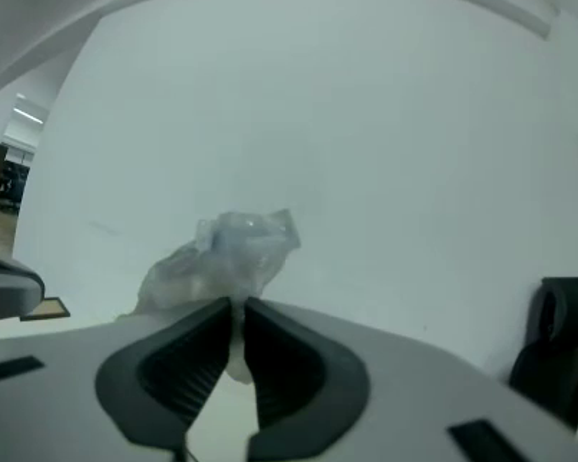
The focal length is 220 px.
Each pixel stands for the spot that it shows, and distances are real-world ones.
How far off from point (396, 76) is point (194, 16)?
2.376 feet

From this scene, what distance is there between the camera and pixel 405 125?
457mm

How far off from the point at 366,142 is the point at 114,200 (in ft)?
2.245

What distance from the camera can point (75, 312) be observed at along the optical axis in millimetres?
476

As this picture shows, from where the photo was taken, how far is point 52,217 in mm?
498

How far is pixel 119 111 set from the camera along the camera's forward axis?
0.495 meters

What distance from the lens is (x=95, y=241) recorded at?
0.482 m

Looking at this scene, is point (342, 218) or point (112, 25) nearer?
point (342, 218)

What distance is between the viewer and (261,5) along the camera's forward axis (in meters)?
0.483

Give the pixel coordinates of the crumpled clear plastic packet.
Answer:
(218, 251)

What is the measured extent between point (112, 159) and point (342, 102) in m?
0.674

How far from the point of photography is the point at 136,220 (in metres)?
0.479

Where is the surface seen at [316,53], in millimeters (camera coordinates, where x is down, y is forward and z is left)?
(-467, 471, -96)

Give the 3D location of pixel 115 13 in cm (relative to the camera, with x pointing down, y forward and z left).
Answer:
(-110.3, 52.6, 84.4)

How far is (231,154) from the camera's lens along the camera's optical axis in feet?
1.555

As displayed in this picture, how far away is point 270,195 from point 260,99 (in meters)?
0.252

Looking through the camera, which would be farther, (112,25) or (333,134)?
(112,25)
